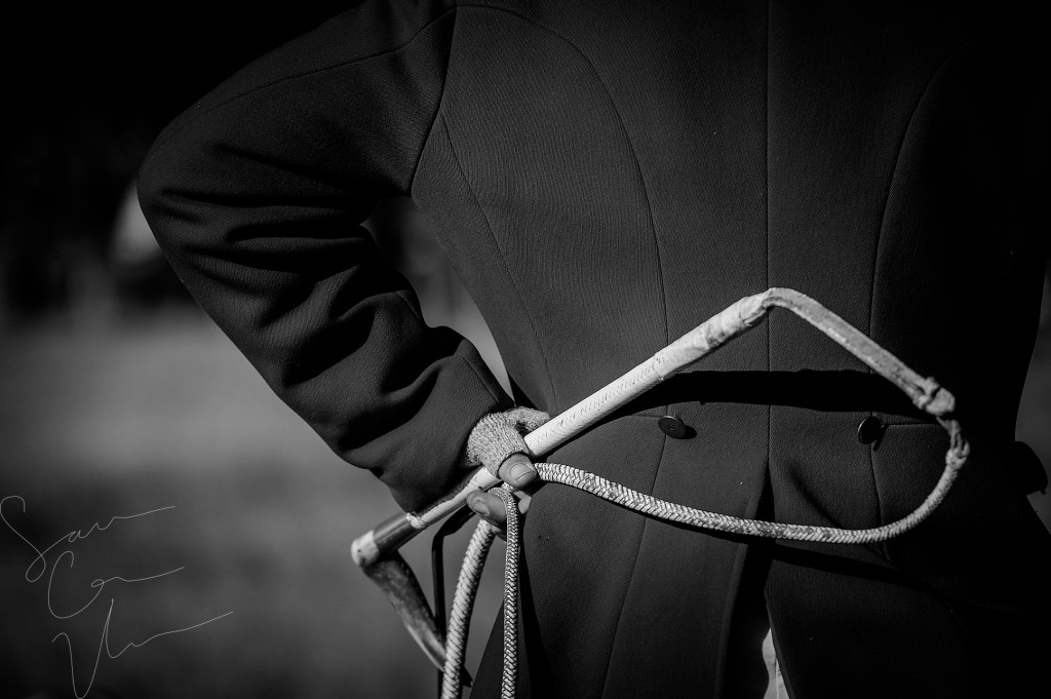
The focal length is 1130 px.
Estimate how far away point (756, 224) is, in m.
0.730
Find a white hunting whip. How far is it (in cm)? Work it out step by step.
Pixel: (591, 414)
Edges: (381, 586), (902, 363)
Size in pixels = sqrt((902 - 381)^2 + (586 - 363)^2) = 567 px
True size: about 37.3 cm
Depth = focal length * true size / size in pixels = 1130 * 37.3 / 567 = 74.3 cm
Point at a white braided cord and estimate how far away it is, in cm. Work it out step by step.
Pixel: (668, 515)
Edges: (458, 591), (963, 465)
Size in pixels = sqrt((963 - 458)^2 + (591 - 465)^2) = 520 px
True size: about 33.7 cm
Depth = focal length * true size / size in pixels = 1130 * 33.7 / 520 = 73.2 cm
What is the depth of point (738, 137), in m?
0.729
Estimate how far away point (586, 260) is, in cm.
76.6
